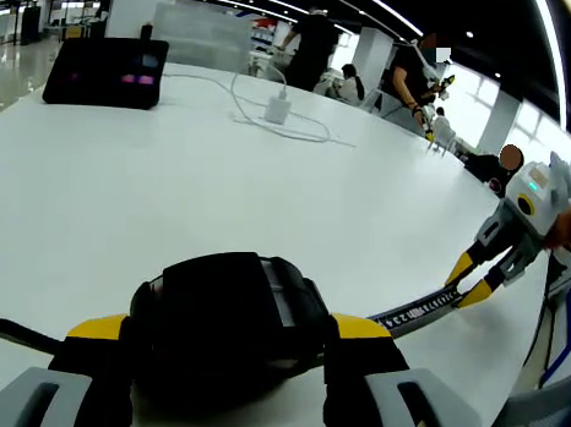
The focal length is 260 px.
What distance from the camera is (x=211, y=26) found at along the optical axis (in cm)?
89.0

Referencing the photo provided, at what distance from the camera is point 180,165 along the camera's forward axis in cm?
28.4

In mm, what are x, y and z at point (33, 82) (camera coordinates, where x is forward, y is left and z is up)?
(2094, 3674, 1977)

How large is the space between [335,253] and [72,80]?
503mm

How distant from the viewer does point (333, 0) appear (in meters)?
4.42

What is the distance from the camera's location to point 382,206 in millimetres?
390

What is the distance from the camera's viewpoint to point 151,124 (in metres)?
0.34

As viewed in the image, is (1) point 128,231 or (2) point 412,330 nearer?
(1) point 128,231

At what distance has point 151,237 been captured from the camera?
188 millimetres

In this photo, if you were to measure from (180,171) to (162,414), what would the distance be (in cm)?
24.5

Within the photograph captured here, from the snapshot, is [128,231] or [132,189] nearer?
[128,231]

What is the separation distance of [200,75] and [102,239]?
76.0cm

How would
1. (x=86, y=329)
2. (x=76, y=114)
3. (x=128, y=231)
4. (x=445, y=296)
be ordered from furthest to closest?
1. (x=76, y=114)
2. (x=445, y=296)
3. (x=128, y=231)
4. (x=86, y=329)

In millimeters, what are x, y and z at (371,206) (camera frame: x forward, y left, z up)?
(376, -131, 10)

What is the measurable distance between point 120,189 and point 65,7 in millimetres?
6126

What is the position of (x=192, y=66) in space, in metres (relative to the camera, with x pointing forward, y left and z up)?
(0.855, 0.344, 0.581)

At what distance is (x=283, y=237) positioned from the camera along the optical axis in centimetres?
24.9

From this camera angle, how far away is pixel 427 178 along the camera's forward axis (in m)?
0.67

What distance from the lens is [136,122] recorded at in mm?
335

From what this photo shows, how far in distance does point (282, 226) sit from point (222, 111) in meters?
0.34

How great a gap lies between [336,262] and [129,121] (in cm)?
35.5

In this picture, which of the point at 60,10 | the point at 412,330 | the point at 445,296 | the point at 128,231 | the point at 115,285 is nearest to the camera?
the point at 115,285

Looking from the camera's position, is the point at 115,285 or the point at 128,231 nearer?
the point at 115,285
